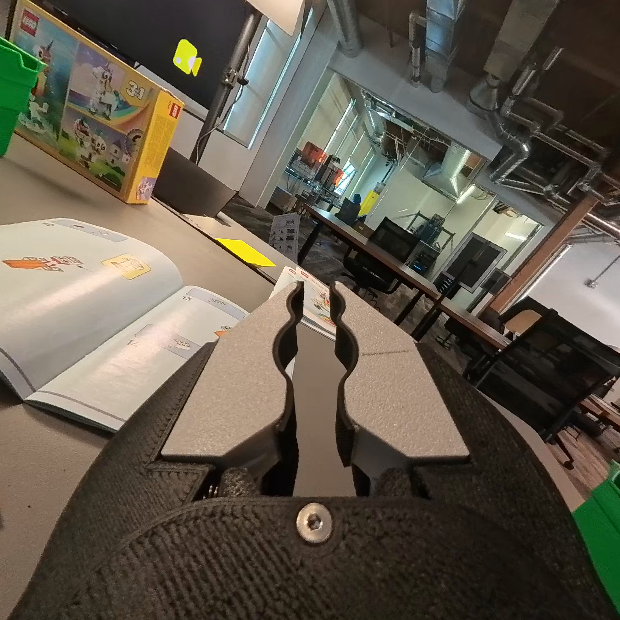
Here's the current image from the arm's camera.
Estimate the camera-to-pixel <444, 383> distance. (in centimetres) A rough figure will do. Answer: About 8 cm
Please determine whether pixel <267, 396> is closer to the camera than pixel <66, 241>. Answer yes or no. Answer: Yes
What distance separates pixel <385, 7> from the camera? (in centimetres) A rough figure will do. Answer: About 390 cm
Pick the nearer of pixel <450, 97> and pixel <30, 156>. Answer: Pixel <30, 156>
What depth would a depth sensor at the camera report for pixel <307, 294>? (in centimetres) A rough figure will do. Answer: About 46 cm
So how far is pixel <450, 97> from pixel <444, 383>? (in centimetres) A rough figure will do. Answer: About 550 cm
